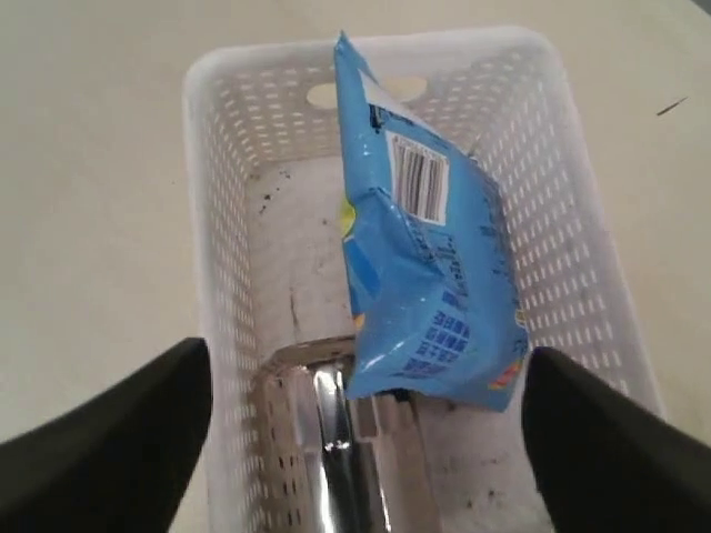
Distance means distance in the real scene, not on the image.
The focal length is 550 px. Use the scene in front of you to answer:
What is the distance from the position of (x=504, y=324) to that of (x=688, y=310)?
0.137 m

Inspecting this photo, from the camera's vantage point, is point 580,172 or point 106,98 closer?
point 580,172

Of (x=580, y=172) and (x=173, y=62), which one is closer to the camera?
(x=580, y=172)

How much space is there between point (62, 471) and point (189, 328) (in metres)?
0.210

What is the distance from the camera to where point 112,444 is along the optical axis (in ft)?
0.249

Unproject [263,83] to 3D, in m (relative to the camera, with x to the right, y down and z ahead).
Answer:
(-0.038, -0.067, 0.228)

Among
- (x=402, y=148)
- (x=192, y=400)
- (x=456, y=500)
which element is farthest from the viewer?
(x=456, y=500)

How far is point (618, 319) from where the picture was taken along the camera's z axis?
0.194 metres

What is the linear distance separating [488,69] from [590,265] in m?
0.091

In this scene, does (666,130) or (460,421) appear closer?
(460,421)

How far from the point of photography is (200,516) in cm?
24.6

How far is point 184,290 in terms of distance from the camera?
0.274m

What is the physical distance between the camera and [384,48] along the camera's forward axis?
0.691 ft

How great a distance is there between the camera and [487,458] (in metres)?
0.258

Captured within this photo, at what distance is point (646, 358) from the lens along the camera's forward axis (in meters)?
0.184

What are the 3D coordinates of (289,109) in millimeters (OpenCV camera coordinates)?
(-29, -61, 246)

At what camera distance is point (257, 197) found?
0.937 ft

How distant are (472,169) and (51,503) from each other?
19.7cm

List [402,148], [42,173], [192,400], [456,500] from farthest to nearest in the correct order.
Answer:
[42,173], [456,500], [402,148], [192,400]

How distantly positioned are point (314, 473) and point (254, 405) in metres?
0.037

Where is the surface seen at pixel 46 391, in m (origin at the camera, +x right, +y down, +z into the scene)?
(-0.144, 0.069, 0.258)

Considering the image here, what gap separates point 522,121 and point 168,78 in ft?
0.630

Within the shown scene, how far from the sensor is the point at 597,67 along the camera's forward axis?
0.323 metres
